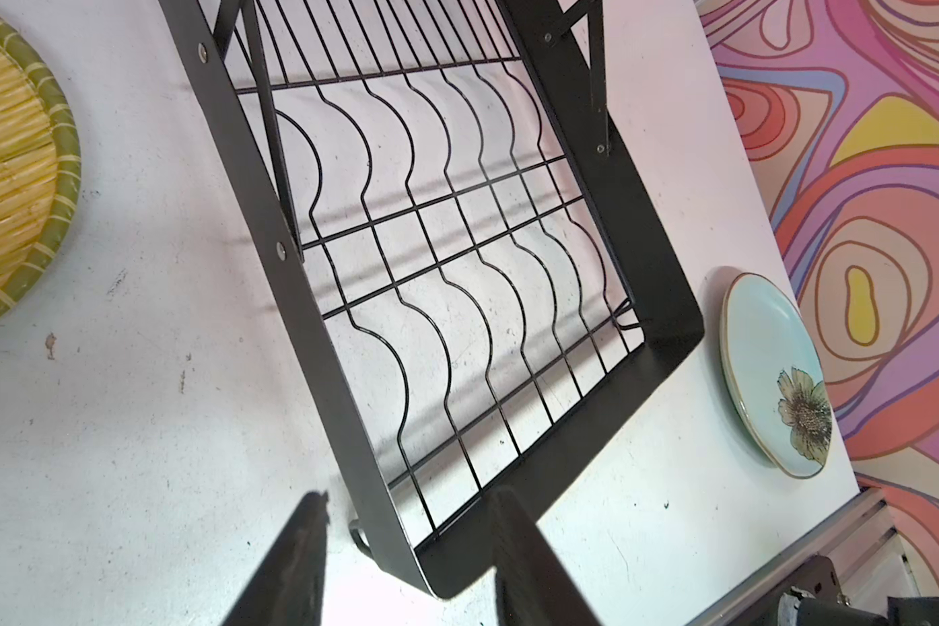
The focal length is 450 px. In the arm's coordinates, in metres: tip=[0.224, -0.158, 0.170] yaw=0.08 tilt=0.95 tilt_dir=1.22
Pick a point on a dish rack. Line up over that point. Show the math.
Dish rack: at (662, 256)
Spot straight below the gripper: (240, 480)
Offset right in the image ≈ 0.279 m
Offset up in the image ≈ 0.140 m
Image right, in the arm's axes = (cos(yaw), sin(yaw)) = (cos(0.08), sin(0.08)) = (0.997, 0.080)
Image up, in the arm's axes = (-sin(yaw), cos(yaw)) = (-0.080, 0.997)
Move = offset right × image right + offset up × image up = 0.279 × (0.997, 0.080) + 0.140 × (-0.080, 0.997) = (0.267, 0.162) m
Goal = tip + move = (0.224, -0.158) + (0.267, 0.162) = (0.491, 0.004) m
Length of the move = √(0.267² + 0.162²) = 0.312 m
Lined up already (within 0.02 m)? 0.312 ≥ 0.02, so no
